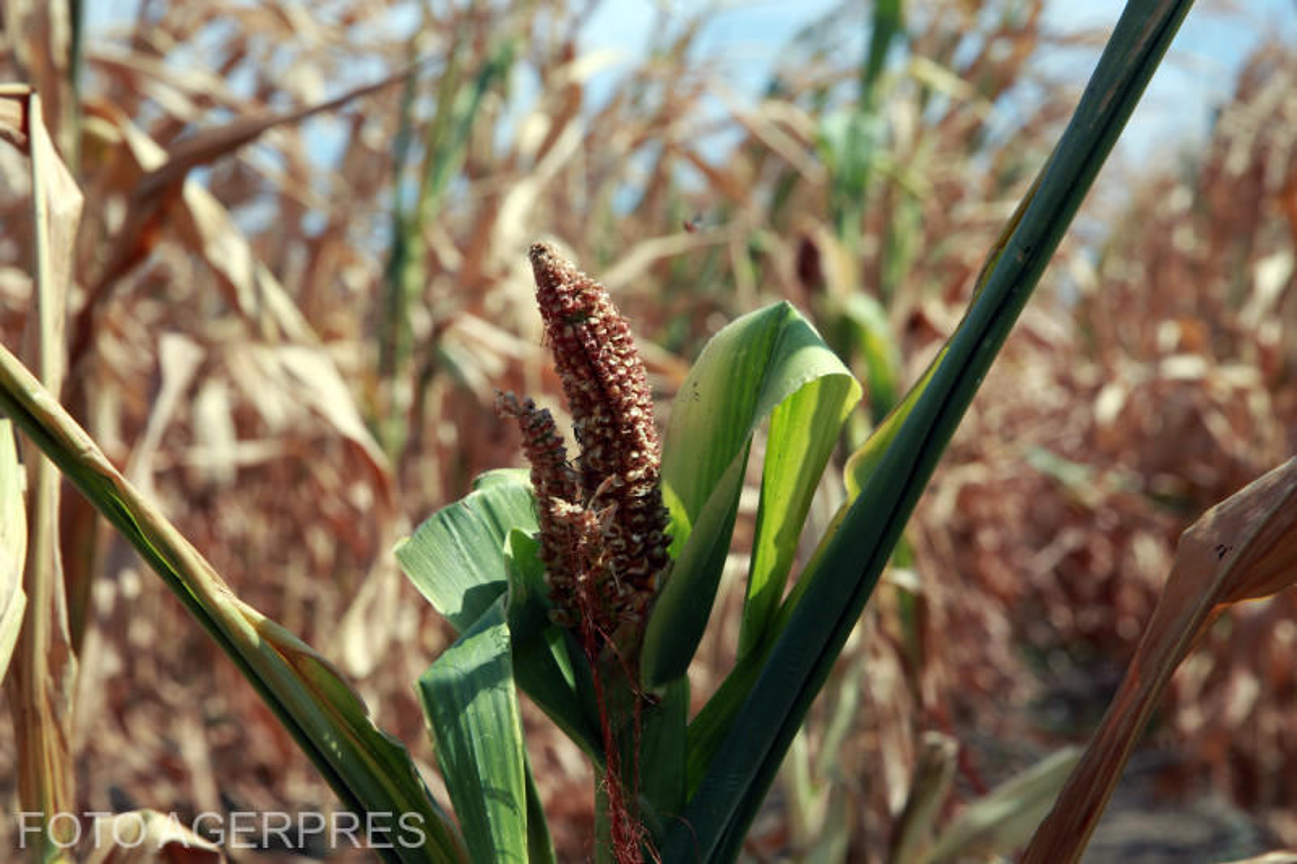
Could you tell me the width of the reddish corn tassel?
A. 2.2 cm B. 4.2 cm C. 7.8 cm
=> B
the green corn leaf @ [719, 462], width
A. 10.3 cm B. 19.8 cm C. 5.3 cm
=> C
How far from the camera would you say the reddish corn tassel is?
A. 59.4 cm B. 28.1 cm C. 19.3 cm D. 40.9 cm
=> A
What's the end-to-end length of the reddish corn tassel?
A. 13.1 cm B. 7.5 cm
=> A
